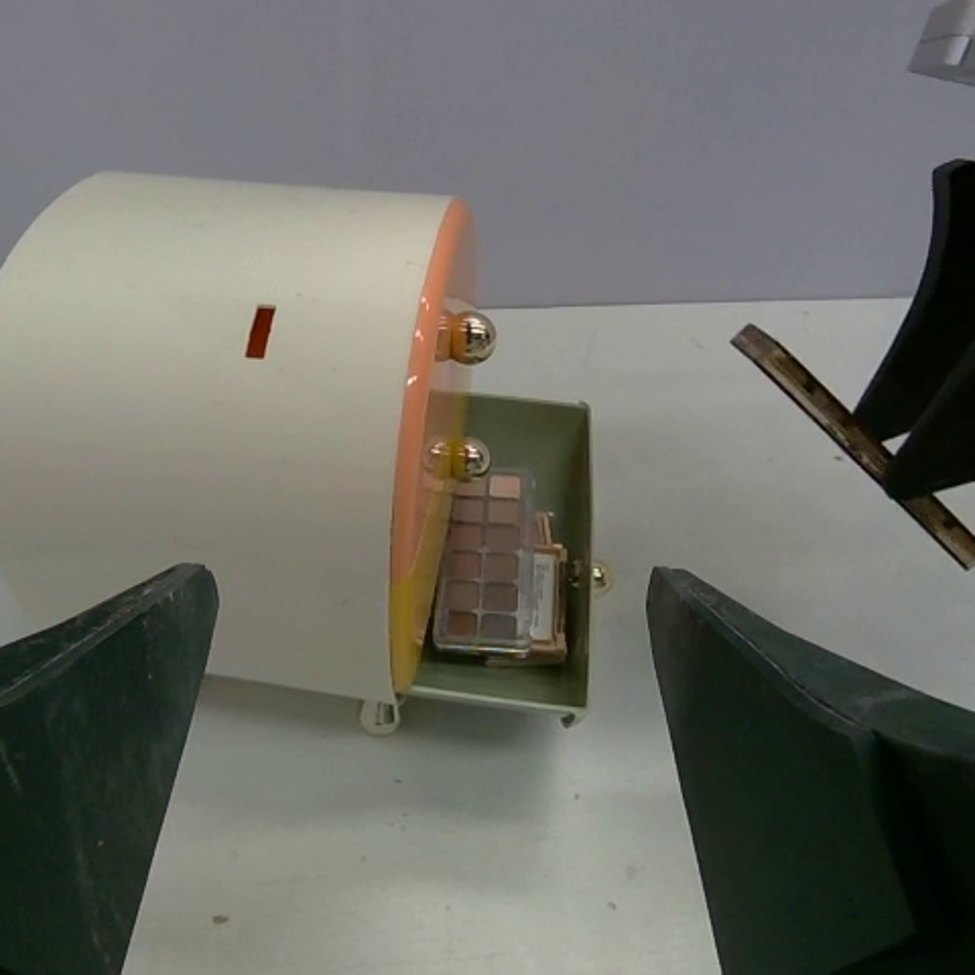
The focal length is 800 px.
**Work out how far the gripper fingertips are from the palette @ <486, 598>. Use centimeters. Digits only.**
29.2

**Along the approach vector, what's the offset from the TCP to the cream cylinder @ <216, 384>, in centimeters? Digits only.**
12.8

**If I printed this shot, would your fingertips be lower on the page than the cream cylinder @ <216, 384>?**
yes

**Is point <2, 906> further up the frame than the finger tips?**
no

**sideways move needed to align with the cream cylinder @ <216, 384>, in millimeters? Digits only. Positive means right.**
-81

